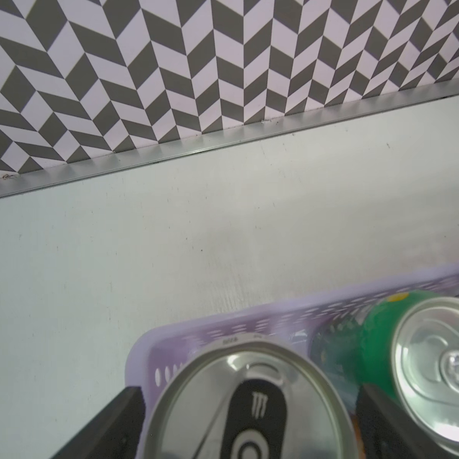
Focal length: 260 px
[request] the green can at [424, 345] less than 40 mm from the end effector fingertips
Return a boolean.
[reply] false
[request] the lilac basket at [166, 341] less than 90 mm from the end effector fingertips
Return a boolean.
[reply] true
